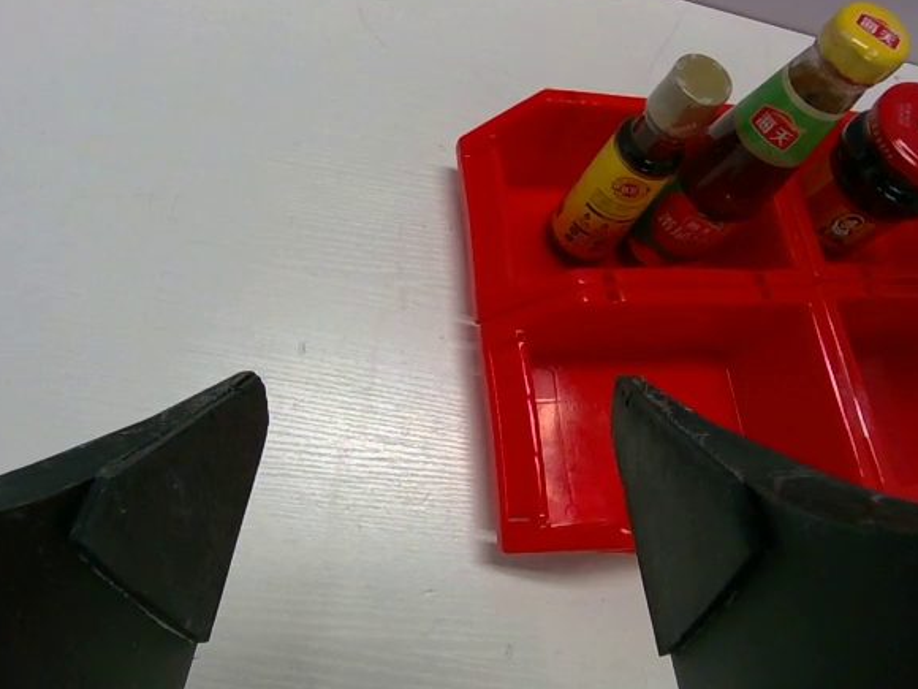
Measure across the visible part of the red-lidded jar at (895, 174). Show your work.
Physical size ≈ 6.1 cm
Edges: (867, 113), (915, 218)
Apparent size = sqrt((915 - 867)^2 + (218 - 113)^2) = 115 px
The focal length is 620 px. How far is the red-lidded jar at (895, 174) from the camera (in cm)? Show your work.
Depth = focal length * physical size / apparent size = 620 * 6.1 / 115 = 32.9 cm
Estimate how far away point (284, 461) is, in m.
0.316
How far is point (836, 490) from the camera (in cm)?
8.0
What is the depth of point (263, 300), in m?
0.344
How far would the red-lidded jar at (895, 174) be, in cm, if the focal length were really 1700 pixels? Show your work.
Depth = focal length * physical size / apparent size = 1700 * 6.1 / 115 = 90.2 cm
